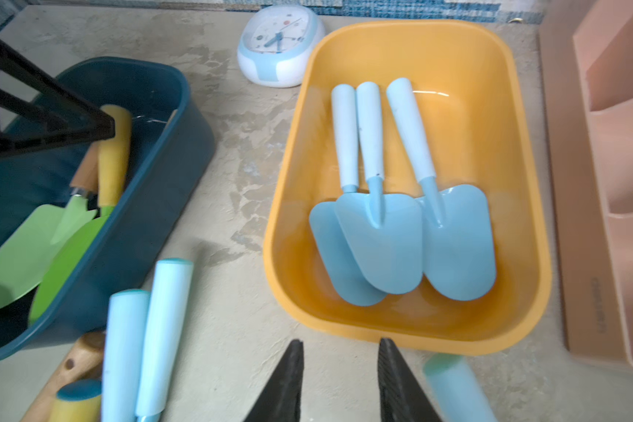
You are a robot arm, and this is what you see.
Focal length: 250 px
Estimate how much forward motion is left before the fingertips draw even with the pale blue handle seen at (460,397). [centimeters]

1.5 centimeters

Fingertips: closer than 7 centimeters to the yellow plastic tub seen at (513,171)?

no

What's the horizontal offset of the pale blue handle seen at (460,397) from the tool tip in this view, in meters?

0.062 meters right

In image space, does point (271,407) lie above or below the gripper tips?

below

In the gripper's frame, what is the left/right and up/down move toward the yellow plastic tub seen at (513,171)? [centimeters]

11.9 centimeters right, 3.8 centimeters up

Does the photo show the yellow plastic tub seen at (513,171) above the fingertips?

yes

